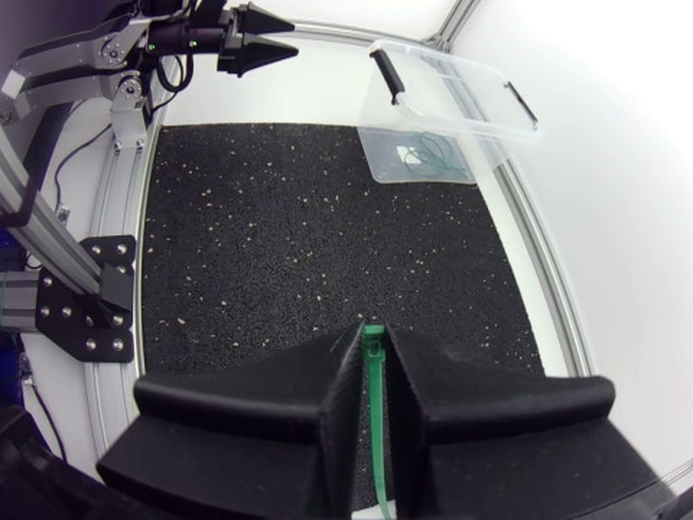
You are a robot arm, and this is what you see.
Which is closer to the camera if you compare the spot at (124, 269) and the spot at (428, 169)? spot at (124, 269)
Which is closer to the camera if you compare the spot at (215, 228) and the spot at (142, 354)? spot at (142, 354)
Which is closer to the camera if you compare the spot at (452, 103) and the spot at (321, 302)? spot at (321, 302)
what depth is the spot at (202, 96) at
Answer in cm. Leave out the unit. 52.1
